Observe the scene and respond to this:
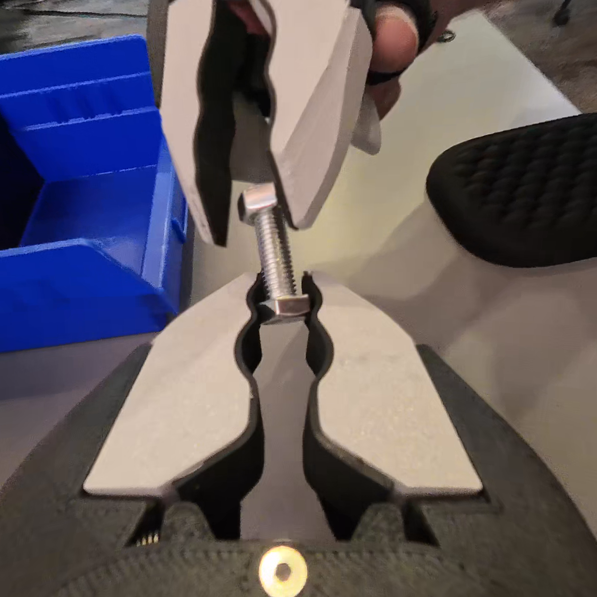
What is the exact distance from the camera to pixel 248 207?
0.112 metres

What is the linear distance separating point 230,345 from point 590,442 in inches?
8.09

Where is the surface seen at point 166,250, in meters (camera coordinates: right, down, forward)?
(-0.082, -0.028, 0.229)

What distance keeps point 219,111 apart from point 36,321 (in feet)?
0.577

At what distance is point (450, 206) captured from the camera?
28.2 centimetres

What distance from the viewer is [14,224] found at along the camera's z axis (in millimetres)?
308

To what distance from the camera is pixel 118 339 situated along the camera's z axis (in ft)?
0.836

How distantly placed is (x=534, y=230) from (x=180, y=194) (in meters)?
0.243

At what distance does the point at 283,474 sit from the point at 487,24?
539mm

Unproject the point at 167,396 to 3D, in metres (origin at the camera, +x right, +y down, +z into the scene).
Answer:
(-0.028, 0.021, 0.077)

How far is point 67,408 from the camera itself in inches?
9.00

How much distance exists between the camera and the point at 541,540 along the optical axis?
0.056 metres

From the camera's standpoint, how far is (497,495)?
0.062m

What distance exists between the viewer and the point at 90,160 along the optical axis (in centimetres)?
34.7

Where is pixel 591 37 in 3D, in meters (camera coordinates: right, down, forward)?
(1.348, -1.205, 1.857)

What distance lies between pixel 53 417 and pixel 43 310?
6.9 cm

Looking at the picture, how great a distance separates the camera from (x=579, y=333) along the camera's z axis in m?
0.232
